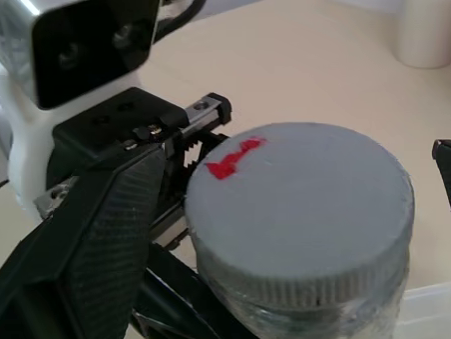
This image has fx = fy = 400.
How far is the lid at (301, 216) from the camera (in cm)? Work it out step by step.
Real size ≈ 4.5 cm
Opposite edges: (187, 216), (413, 216)
Apparent size = 413 - 187 = 226 px
Distance from the camera = focal length * real size / apparent size = 400 * 4.5 / 226 = 8.0 cm
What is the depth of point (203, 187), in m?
0.085
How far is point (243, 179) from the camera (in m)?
0.086
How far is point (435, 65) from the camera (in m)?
0.534
